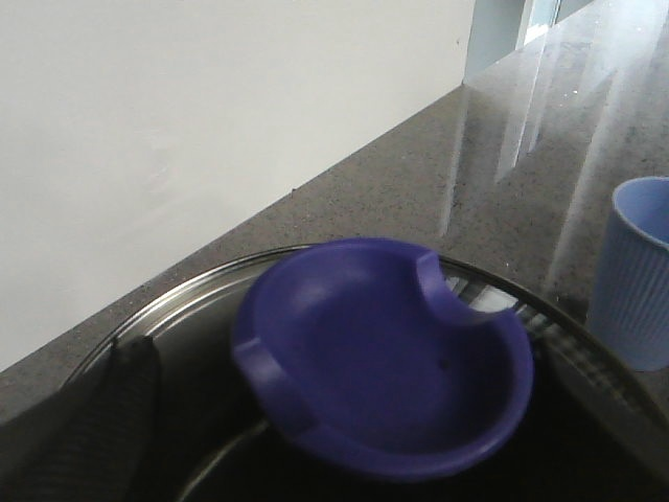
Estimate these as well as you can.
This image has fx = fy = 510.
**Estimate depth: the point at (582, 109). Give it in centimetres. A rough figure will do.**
Approximately 67 cm.

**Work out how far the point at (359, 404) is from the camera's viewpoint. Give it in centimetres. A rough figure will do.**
I'd say 11 cm.

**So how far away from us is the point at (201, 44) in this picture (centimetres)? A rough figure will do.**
Its depth is about 36 cm.

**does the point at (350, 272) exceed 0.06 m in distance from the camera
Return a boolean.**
true

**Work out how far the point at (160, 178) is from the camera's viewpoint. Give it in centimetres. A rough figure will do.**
I'd say 38 cm.

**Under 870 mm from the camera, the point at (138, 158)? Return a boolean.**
true

